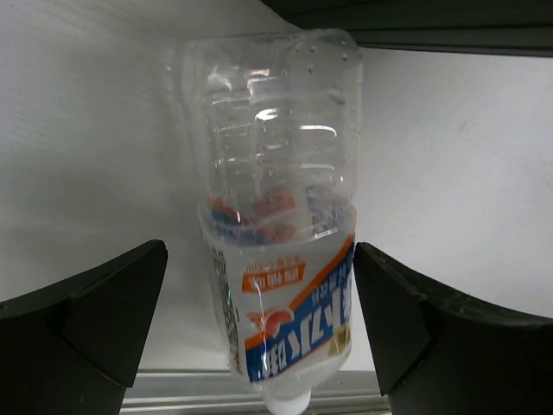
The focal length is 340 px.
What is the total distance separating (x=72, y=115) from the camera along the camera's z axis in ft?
0.46

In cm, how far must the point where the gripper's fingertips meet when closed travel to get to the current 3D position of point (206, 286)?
6.1

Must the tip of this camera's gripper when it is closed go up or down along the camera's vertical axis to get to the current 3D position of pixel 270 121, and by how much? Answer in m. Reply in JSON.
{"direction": "up", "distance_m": 0.058}

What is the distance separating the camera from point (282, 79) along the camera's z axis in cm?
15.3

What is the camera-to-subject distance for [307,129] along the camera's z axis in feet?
0.56

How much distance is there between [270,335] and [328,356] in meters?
0.04

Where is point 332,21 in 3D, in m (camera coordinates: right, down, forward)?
(0.023, -0.069, 0.122)

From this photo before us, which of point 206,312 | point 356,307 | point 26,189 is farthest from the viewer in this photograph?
point 356,307

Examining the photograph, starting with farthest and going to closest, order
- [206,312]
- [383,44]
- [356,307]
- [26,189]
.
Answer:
[356,307]
[206,312]
[26,189]
[383,44]

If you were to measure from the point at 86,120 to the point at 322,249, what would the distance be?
0.368 feet

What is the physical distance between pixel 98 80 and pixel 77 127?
0.02 meters

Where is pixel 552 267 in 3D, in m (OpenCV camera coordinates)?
(0.280, 0.056, 0.333)

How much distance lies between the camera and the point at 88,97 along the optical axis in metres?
0.14

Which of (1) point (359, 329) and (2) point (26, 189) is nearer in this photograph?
(2) point (26, 189)

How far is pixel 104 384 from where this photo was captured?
0.316 feet

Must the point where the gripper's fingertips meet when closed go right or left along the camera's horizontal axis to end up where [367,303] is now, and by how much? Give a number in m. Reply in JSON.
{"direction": "right", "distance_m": 0.043}

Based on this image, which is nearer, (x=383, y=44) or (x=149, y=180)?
(x=383, y=44)

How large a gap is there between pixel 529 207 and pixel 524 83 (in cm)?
11.0

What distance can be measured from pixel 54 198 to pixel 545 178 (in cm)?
34.7

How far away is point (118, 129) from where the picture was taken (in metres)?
0.15

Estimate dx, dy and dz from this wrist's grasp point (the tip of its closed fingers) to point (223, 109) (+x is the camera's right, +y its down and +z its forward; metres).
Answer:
(-0.016, -0.062, 0.002)

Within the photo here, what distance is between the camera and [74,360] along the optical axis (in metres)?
0.08

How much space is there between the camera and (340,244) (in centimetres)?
13.4

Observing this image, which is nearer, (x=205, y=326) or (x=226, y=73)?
(x=226, y=73)

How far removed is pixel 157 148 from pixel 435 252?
0.704ft

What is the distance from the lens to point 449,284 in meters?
0.28

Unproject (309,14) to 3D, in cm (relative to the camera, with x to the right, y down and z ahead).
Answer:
(1.5, -7.5, 12.9)
